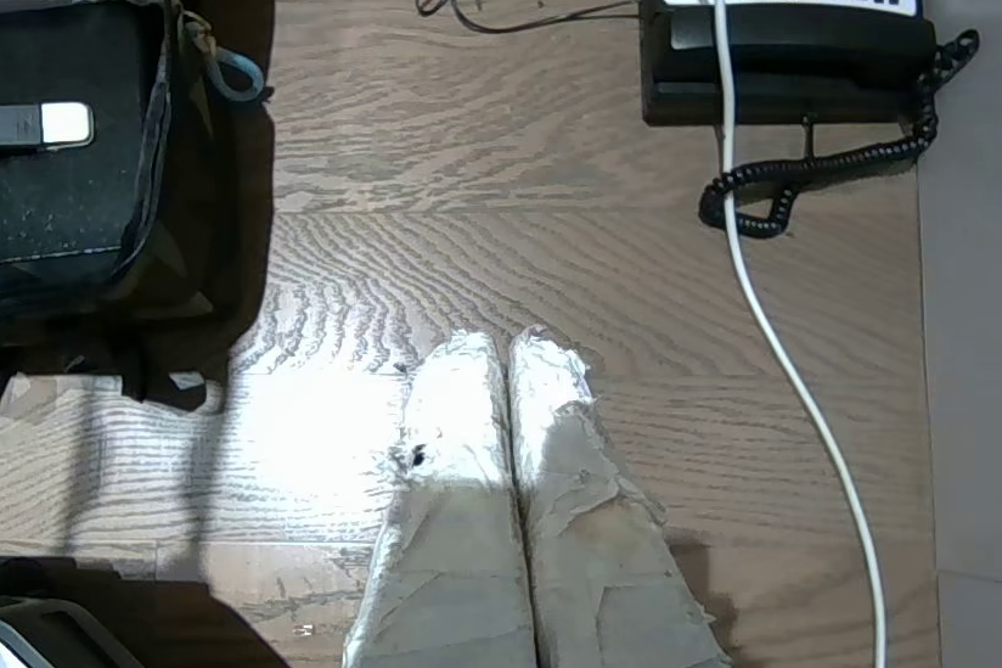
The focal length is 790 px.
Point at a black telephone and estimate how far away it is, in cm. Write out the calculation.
Position in the image: (844, 61)
Edges: (643, 102), (933, 102)
Apparent span = 933 - 643 = 290 px
Actual span ≈ 21.6 cm
Distance = focal length · actual span / apparent span = 790 · 21.6 / 290 = 58.8 cm
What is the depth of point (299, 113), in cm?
65.4
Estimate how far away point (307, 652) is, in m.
0.62
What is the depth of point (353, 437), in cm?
63.2
